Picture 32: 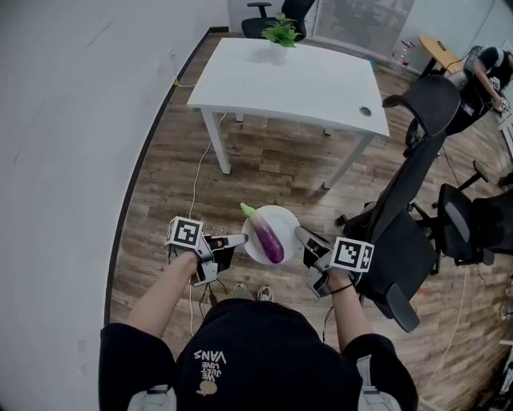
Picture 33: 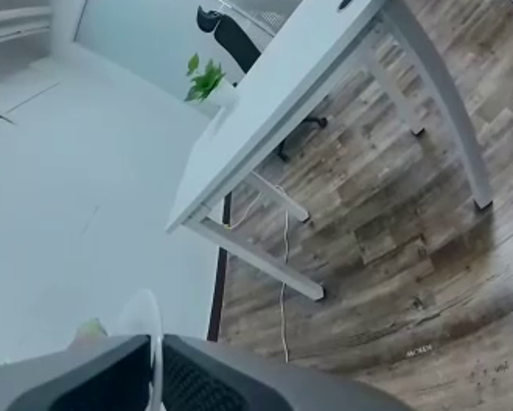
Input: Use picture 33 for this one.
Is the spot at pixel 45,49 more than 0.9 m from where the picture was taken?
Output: Yes.
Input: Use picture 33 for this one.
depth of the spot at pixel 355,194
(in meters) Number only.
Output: 1.28
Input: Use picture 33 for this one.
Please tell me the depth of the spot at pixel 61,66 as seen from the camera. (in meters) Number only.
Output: 1.88
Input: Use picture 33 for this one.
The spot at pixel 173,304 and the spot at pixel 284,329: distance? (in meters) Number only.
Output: 0.67
